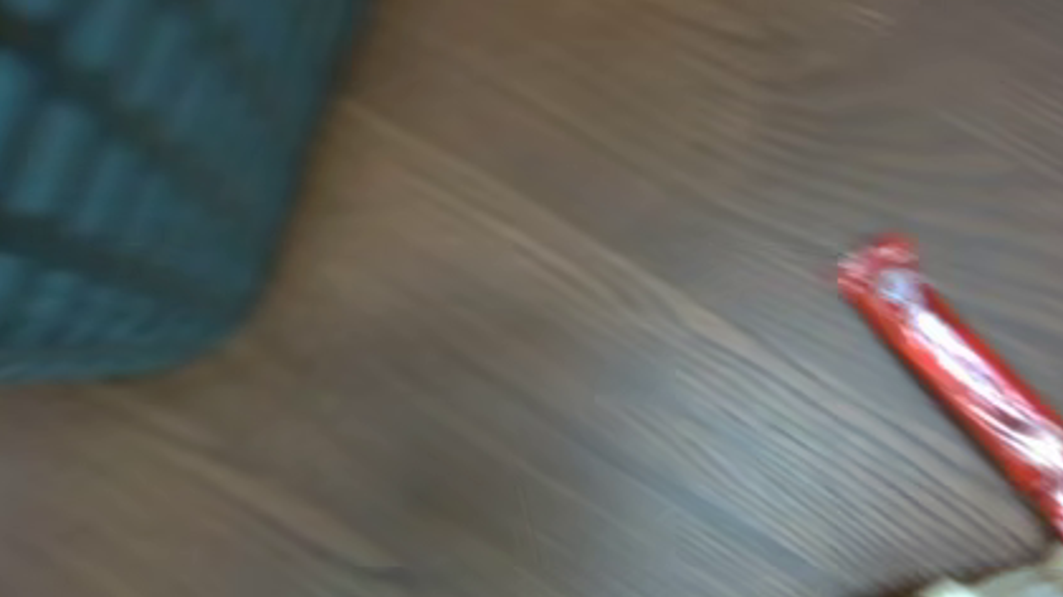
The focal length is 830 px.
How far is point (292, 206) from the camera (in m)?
0.368
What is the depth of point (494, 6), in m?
0.374
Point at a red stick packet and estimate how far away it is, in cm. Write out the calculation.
Pixel: (995, 413)
Endpoints: (965, 429), (1019, 380)
Apparent size = √((1019 − 965)² + (429 − 380)²) = 73 px
Real size ≈ 3.0 cm
Distance from the camera = focal length × real size / apparent size = 830 × 3.0 / 73 = 34.1 cm
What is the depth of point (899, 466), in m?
0.345
